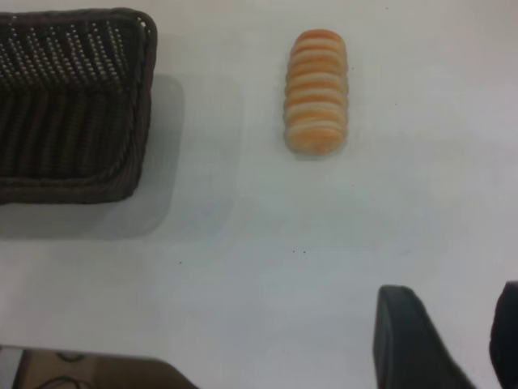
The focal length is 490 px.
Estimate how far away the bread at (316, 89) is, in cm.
49.8
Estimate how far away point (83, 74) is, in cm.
51.8
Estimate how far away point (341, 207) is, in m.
0.476
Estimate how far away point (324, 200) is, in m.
0.481
